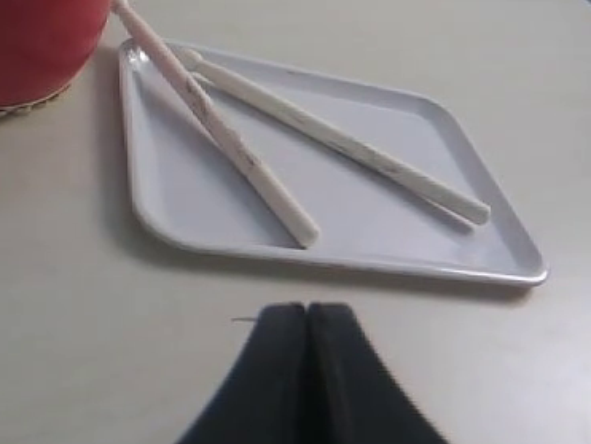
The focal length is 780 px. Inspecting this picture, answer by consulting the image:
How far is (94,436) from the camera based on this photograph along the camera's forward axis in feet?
0.992

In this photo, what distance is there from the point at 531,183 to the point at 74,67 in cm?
33.6

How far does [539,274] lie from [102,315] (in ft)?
0.880

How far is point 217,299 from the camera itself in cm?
37.5

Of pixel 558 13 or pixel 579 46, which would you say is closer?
pixel 579 46

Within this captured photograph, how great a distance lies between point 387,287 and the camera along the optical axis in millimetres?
429

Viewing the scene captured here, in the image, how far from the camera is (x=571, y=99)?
73.0 centimetres

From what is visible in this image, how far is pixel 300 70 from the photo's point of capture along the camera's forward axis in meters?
0.556

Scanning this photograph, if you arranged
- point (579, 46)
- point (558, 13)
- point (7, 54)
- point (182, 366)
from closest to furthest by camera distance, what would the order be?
point (182, 366) < point (7, 54) < point (579, 46) < point (558, 13)

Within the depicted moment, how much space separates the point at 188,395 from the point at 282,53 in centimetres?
32.5

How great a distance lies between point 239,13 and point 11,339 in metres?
0.365

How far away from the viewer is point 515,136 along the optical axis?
62.4 centimetres

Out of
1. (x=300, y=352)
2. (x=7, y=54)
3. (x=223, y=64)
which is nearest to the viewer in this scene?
(x=300, y=352)

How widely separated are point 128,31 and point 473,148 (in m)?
0.258

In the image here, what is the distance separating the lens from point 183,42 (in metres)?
0.522

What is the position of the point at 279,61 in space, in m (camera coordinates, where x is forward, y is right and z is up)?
(0.574, -0.012, 0.119)

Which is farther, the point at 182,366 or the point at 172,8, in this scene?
the point at 172,8

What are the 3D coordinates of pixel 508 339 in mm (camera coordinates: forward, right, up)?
(432, 115, -63)

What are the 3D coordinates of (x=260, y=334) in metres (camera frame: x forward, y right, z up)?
(0.105, -0.005, -0.015)

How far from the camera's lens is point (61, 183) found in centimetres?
39.4

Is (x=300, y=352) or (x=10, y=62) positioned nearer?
(x=300, y=352)

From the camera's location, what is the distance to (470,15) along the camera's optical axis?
804mm

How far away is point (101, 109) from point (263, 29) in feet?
0.647
